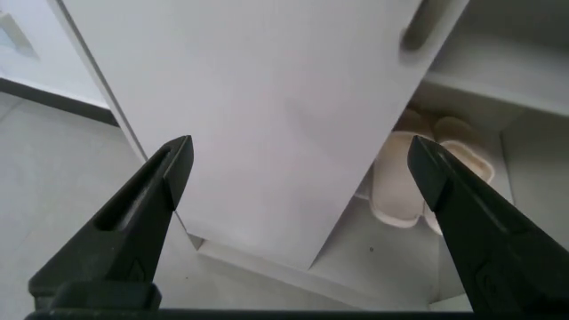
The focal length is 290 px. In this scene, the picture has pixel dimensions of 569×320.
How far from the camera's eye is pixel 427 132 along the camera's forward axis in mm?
465

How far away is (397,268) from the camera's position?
58.4cm

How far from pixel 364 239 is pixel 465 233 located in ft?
1.846

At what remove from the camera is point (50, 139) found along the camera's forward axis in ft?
2.850

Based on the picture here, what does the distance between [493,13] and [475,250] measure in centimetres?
39.5

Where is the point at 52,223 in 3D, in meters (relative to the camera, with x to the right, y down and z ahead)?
(-0.618, 0.173, 0.769)

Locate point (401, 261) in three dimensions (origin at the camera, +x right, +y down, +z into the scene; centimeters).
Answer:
(24.4, 21.1, 59.2)

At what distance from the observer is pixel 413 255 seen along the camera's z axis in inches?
23.55

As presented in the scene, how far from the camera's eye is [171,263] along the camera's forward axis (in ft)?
2.293

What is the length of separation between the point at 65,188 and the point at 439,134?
3.151 feet

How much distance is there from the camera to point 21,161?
0.879 m

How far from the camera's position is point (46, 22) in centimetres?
56.0

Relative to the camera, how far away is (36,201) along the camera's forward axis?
2.645 feet

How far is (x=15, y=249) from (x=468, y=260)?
990 mm

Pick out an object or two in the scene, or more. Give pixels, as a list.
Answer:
- cream slippers [401, 181]
